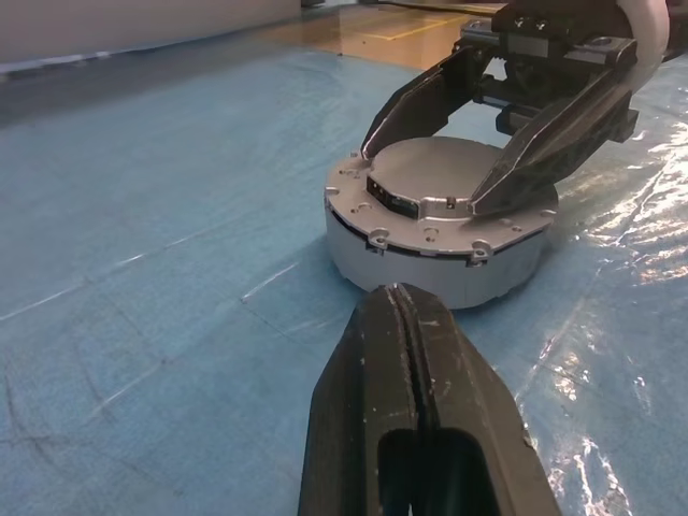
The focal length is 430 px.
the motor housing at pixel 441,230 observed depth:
15.4 cm
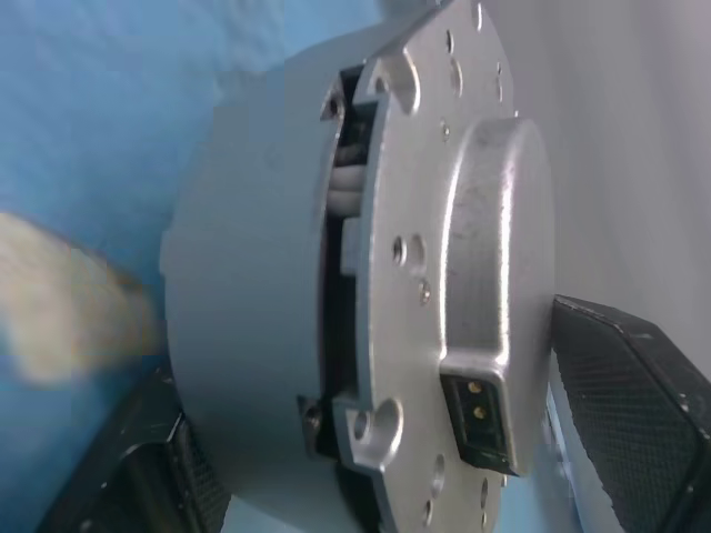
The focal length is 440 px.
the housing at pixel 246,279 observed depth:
5.8 cm
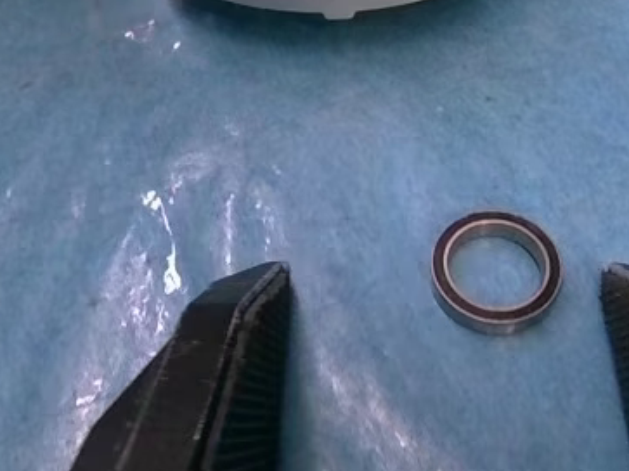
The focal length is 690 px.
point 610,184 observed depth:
12.0 cm
